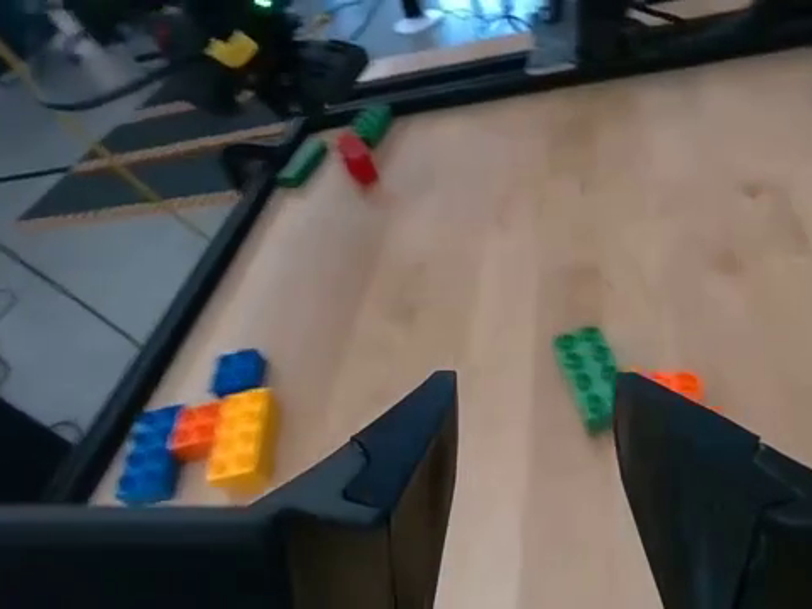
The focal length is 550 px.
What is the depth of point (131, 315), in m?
1.966
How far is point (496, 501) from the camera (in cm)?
30.2
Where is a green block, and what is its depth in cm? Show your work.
Pixel: (584, 373)
Edge pixels: (571, 388), (616, 369)
Apparent size = sqrt((616 - 571)**2 + (388 - 369)**2) = 49 px
Physical size ~ 2.9 cm
Distance = focal length * physical size / apparent size = 550 * 2.9 / 49 = 32.6 cm
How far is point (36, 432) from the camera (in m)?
1.386
